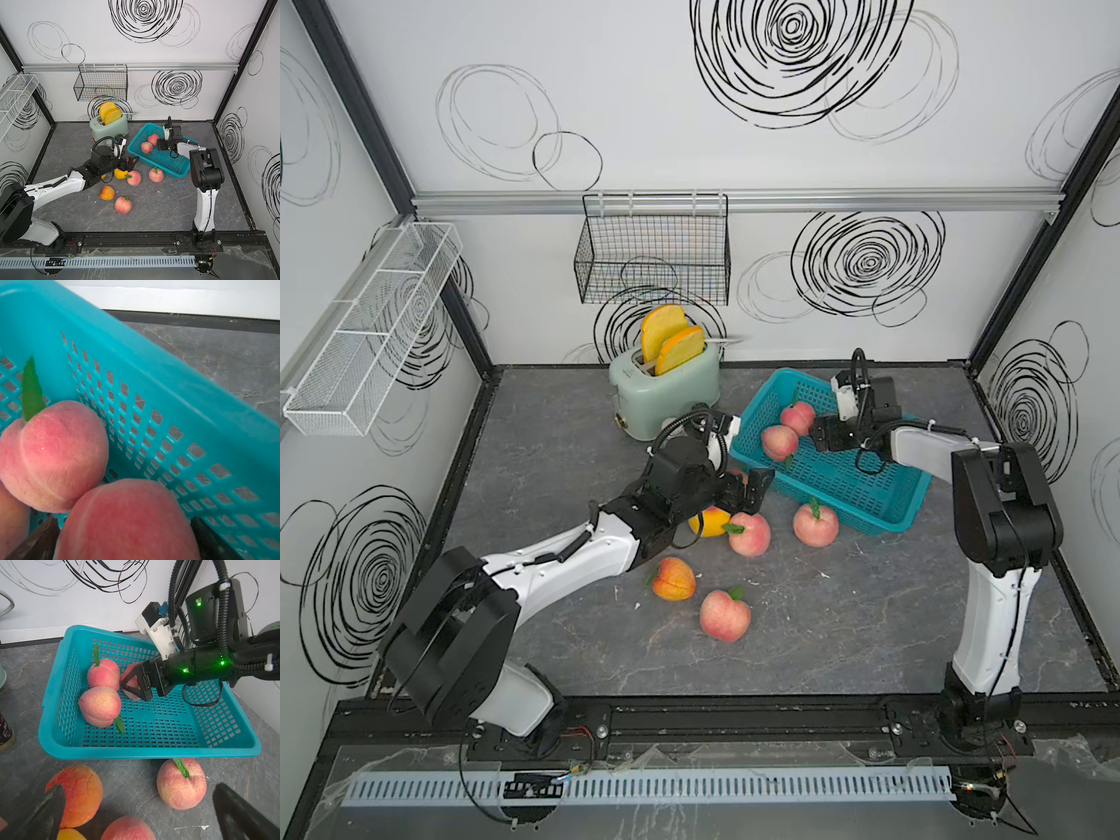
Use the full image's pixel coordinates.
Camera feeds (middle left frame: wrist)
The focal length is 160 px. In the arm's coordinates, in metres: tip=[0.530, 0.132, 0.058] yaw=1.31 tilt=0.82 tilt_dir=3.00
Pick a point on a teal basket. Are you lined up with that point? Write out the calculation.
Teal basket: pixel (219, 425)
Spot straight below the gripper: (131, 499)
Gap right in the picture: about 0.038 m
Gap up in the picture: about 0.031 m
Picture right, in the arm's axes = (cos(yaw), sin(yaw)) = (cos(1.31), sin(1.31)) = (0.258, 0.966)
Picture up, in the arm's axes = (-sin(yaw), cos(yaw)) = (-0.966, 0.258)
Move = gap right * picture right + gap up * picture up = 0.038 * (0.258, 0.966) + 0.031 * (-0.966, 0.258) = (-0.020, 0.045) m
Target = tip + move = (0.530, 0.132) + (-0.020, 0.045) = (0.510, 0.177) m
Distance to move = sqrt((-0.020)^2 + 0.045^2) = 0.049 m
Lined up (within 0.02 m)? 0.049 >= 0.02, so no
